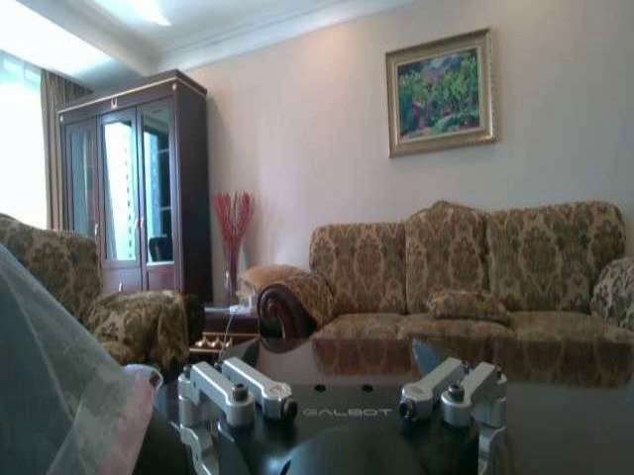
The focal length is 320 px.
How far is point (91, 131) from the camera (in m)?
3.231
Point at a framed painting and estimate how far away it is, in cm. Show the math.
Position in the image: (441, 104)
Opposite edges: (388, 95), (493, 89)
Size in the image = sqrt((493 - 388)^2 + (95 - 89)^2) = 105 px
Real size ≈ 78.3 cm
Distance from the camera = focal length * real size / size in the image = 320 * 78.3 / 105 = 238.6 cm
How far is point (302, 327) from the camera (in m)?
1.941
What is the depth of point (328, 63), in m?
2.856
